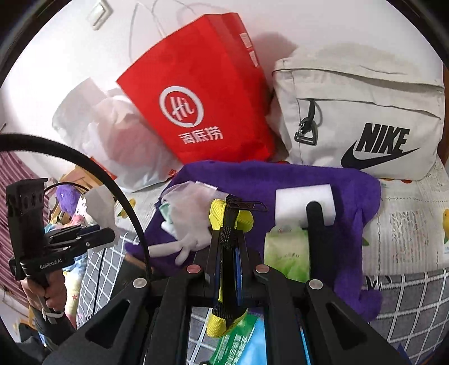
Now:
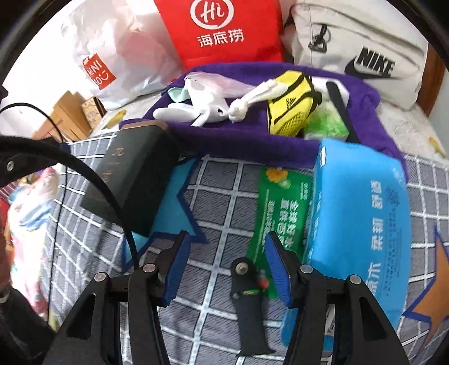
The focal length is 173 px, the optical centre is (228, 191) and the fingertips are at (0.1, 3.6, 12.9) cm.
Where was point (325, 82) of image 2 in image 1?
[307, 202]
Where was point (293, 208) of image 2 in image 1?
[244, 341]
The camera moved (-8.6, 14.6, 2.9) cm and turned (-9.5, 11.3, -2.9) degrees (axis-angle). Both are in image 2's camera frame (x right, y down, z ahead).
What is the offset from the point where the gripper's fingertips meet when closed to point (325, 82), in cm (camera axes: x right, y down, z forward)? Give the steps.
Match in image 1: (307, 202)
Lens distortion: too large to triangulate
Estimated depth ≈ 19.3 cm
Right of the camera ≈ 14.9 cm
Down from the camera ≈ -16.6 cm
Offset = (right, down, depth) - fingertips = (14.9, -16.6, 19.3) - (0.1, 3.6, 12.9) = (14.8, -20.2, 6.4) cm
Would the fingertips close on that exact spot? no
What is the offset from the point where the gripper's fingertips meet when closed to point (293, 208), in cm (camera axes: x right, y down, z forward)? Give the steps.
Match in image 1: (244, 341)
Lens distortion: significant, but it mostly cancels in the depth
Without the rotation = (244, 341) rotated by (9.5, -11.3, 2.9) degrees = (204, 297)
Parallax in x = 204 - 293 = -89 px
Pixels from centre = 204 - 228 = -24 px
Depth = (focal length · move right - pixels from centre · move ahead) / parallax = (173 · (-8.6) - (-24) · 2.9) / (-89) = (-1487.8 - (-69.6)) / (-89) = -1418.2 / (-89) = 15.9 cm
Right of the camera ≈ 6.4 cm
Down from the camera ≈ 1.7 cm
Offset = (right, down, depth) - fingertips = (6.4, 1.7, 15.9) - (0.1, 3.6, 12.9) = (6.3, -1.9, 3.0) cm
Would the fingertips close on that exact spot? no
